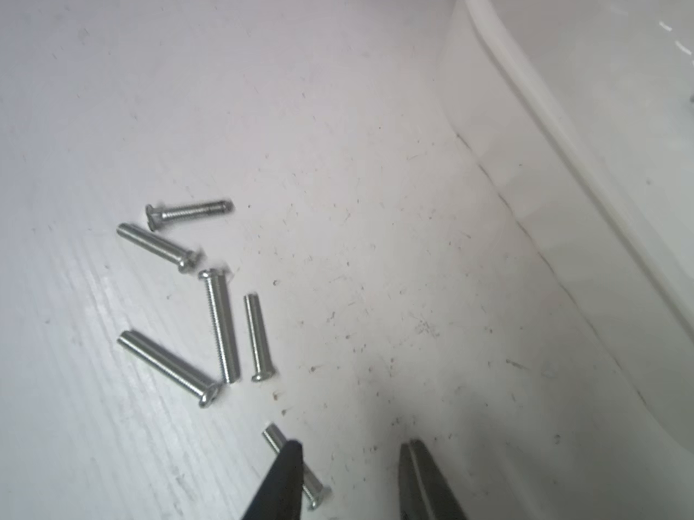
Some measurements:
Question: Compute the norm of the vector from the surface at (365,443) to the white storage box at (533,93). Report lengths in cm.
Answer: 13.2

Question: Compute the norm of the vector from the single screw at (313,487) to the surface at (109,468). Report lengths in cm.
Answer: 7.7

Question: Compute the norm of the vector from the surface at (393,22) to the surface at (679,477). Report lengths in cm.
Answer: 23.5

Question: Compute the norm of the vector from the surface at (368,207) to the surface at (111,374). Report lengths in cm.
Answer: 12.2

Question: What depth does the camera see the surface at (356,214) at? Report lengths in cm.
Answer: 16.6

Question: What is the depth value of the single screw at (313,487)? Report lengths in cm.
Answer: 14.5

